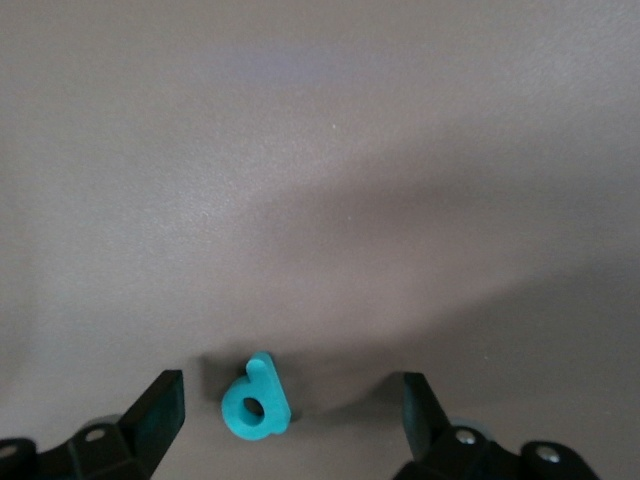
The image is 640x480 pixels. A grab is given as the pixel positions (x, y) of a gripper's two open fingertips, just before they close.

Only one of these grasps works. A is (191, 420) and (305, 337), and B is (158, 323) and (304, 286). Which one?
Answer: A

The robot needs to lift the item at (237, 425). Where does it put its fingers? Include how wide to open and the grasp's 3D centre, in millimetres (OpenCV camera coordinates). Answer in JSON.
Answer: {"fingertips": [[201, 408], [308, 378]], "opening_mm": 48, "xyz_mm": [-28, 61, 156]}

